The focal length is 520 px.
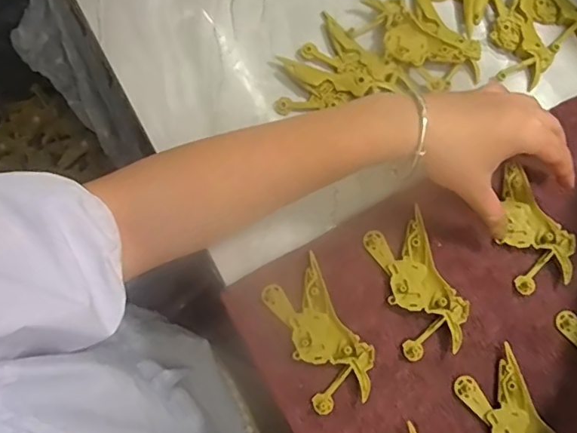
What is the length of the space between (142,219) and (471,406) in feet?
0.85

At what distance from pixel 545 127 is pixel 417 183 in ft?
0.35

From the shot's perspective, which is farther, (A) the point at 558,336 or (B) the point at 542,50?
(B) the point at 542,50

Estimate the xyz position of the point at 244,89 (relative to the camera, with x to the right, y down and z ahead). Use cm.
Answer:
(-3.6, -10.7, 44.1)

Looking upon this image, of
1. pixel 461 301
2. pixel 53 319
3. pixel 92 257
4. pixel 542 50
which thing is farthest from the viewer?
pixel 542 50

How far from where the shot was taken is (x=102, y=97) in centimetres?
59.5

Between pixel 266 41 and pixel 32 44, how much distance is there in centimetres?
32.0

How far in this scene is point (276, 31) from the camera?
0.45m

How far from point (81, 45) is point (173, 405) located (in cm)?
37.5

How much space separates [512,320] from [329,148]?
7.60 inches

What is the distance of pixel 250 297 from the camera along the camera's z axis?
15.34 inches

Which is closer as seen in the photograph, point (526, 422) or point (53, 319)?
point (53, 319)

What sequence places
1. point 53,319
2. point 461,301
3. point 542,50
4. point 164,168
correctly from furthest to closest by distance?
point 542,50
point 461,301
point 164,168
point 53,319

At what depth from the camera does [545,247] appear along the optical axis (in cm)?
38.4

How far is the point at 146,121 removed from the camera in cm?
43.3

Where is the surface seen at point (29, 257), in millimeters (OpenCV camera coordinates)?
(-121, 19, 254)

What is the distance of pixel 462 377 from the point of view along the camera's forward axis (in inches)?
14.65

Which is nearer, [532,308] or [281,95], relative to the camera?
[532,308]

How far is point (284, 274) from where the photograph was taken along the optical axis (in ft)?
1.29

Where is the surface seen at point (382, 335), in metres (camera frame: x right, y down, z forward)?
(0.068, 0.086, 0.380)

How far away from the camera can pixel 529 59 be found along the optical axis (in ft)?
1.38

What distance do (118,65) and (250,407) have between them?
344 mm

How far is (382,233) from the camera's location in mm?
395
